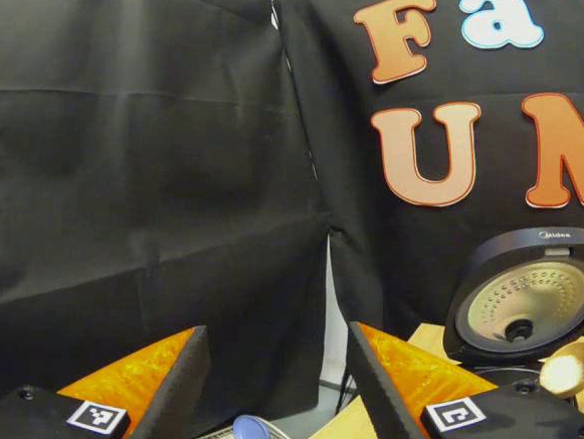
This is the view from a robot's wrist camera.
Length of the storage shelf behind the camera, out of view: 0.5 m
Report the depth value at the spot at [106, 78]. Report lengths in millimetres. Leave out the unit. 490
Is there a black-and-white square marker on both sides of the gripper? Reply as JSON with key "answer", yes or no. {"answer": "yes"}
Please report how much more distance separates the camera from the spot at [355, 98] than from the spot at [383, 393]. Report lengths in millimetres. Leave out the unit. 927
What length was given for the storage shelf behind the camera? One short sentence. The storage shelf is 0.5 m long.
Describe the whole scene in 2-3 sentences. A gripper with two orange and black fingers is open in front of a black fabric backdrop with large decorative letters on it. On the right, a Midea rice cooker with its lid open sits by a pale wooden surface. A rounded blue object is partly visible at the bottom edge.
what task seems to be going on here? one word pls Cooking
